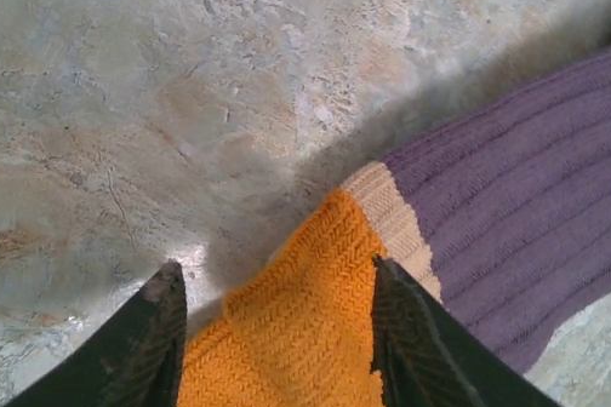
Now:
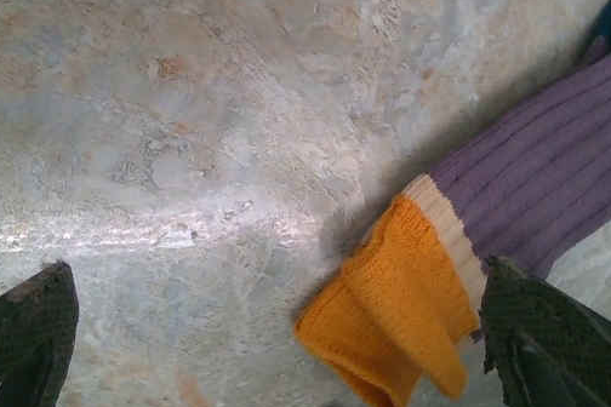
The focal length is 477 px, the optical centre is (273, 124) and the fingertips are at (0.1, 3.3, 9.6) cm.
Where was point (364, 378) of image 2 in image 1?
out of view
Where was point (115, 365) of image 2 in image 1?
out of view
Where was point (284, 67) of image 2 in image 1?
[191, 204]
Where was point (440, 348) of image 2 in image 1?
out of view
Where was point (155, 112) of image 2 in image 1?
[0, 306]
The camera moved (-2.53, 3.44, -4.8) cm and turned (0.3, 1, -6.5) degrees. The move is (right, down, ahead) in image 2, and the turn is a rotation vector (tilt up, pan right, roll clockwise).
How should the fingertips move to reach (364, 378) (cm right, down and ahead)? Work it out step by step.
Match in image 1: out of view, so can't triangulate
Depth by eye ≈ 18.6 cm
Right of the camera = (x − centre x) × depth / focal length = (364 − 273) × 18.6 / 477 = 3.5 cm
Down from the camera = (y − centre y) × depth / focal length = (378 − 124) × 18.6 / 477 = 9.9 cm
Offset = (right, down, depth) − fingertips = (3.5, 9.9, 18.6) − (0.1, 3.3, 9.6) = (3.4, 6.6, 9.0) cm
Between the fingers? no
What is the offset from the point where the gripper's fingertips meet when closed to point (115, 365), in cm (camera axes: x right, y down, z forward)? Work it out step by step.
Match in image 1: out of view, so can't triangulate
Depth by eye ≈ 15.8 cm
Right of the camera = (x − centre x) × depth / focal length = (115 − 273) × 15.8 / 477 = -5.2 cm
Down from the camera = (y − centre y) × depth / focal length = (365 − 124) × 15.8 / 477 = 8.0 cm
Offset = (right, down, depth) − fingertips = (-5.2, 8.0, 15.8) − (0.1, 3.3, 9.6) = (-5.3, 4.7, 6.2) cm
Between the fingers? no
